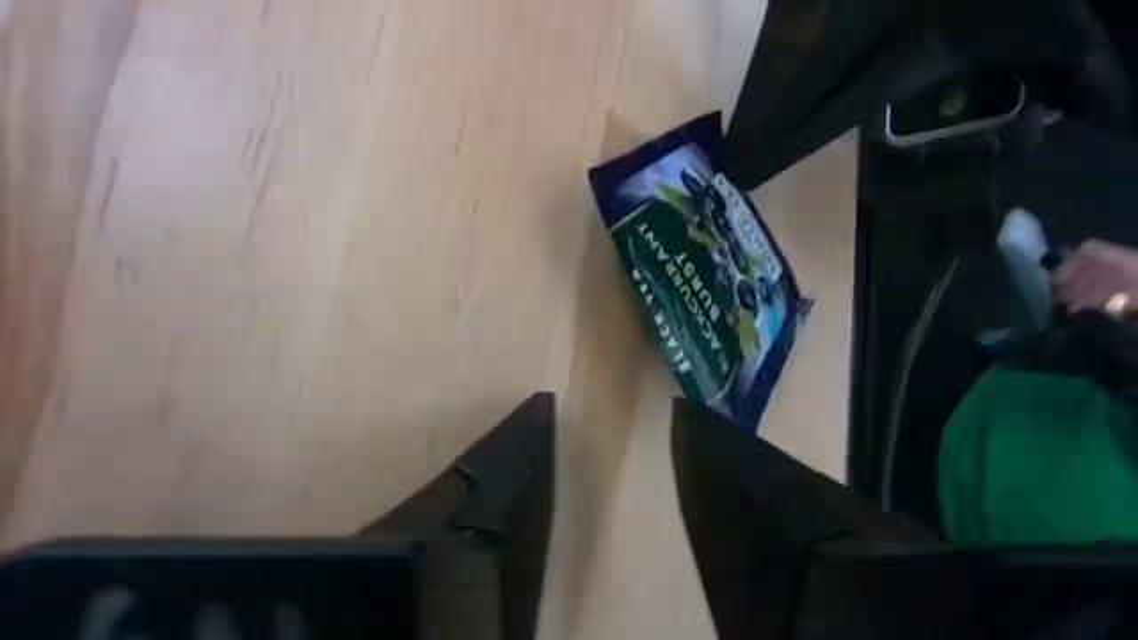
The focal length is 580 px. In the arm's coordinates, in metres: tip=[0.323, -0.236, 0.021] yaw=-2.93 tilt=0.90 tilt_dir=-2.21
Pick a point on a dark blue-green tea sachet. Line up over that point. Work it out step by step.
Dark blue-green tea sachet: pixel (724, 304)
Spot straight below the gripper: (584, 427)
Gap right in the image ≈ 0.023 m
Gap up in the image ≈ 0.026 m
Image right, in the arm's axes = (cos(yaw), sin(yaw)) = (cos(-2.93), sin(-2.93)) = (-0.978, -0.210)
Image up, in the arm's axes = (-sin(yaw), cos(yaw)) = (0.210, -0.978)
Move = gap right * image right + gap up * image up = 0.023 * (-0.978, -0.210) + 0.026 * (0.210, -0.978) = (-0.017, -0.030) m
New position = tip + move = (0.323, -0.236) + (-0.017, -0.030) = (0.306, -0.266) m
Distance to move = sqrt((-0.017)^2 + (-0.030)^2) = 0.034 m
Lined up to begin with (within 0.02 m)? 0.034 >= 0.02, so no
